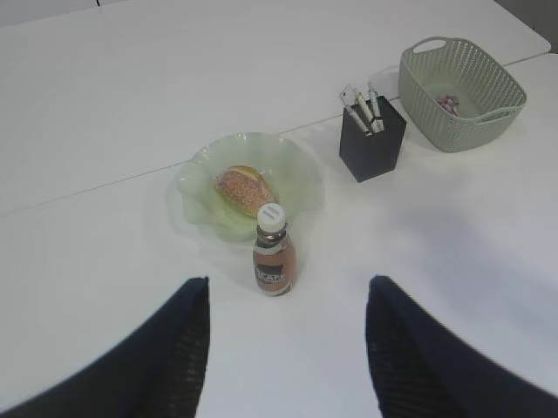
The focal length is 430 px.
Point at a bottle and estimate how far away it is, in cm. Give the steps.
Location: (274, 248)
Edge pixels: (254, 250), (294, 248)
Span in pixels = √((294 − 254)² + (250 − 248)²) = 40 px
Physical span ≈ 5.0 cm
Distance = focal length × physical span / span in pixels = 430 × 5.0 / 40 = 53.8 cm
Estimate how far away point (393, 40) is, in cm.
96.2
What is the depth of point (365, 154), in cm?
66.6
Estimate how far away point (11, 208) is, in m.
0.72
